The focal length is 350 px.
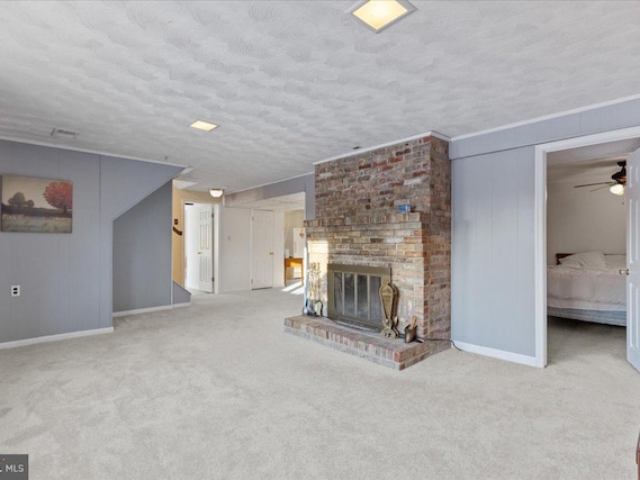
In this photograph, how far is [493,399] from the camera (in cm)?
260

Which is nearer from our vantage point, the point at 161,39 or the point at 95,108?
the point at 161,39

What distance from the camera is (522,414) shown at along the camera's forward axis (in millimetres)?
2384

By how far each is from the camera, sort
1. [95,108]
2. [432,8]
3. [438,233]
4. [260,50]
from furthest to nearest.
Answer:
[438,233] > [95,108] > [260,50] > [432,8]

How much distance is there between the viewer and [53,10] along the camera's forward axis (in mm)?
1707

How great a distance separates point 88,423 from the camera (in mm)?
2194

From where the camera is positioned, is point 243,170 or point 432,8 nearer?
point 432,8

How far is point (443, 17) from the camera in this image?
71.3 inches

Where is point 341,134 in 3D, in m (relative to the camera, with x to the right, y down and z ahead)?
(0.22, -1.12, 3.74)

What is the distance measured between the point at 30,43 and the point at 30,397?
2.41m

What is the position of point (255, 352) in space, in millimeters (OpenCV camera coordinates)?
(-665, 1162, 3629)

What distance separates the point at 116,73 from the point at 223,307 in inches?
170

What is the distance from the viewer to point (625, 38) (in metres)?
2.00

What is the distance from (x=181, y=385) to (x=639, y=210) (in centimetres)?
416

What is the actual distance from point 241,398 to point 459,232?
9.13 feet

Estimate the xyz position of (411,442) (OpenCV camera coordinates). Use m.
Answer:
(0.52, 1.16, 2.04)

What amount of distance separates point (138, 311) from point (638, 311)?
6.16 metres

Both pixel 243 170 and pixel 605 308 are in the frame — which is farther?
pixel 243 170

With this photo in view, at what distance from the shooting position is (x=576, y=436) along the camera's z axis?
2127mm

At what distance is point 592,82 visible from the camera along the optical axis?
8.37ft

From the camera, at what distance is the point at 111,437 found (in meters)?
2.04

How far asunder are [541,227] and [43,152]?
538 centimetres

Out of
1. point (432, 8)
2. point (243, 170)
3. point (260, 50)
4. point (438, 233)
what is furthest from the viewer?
point (243, 170)
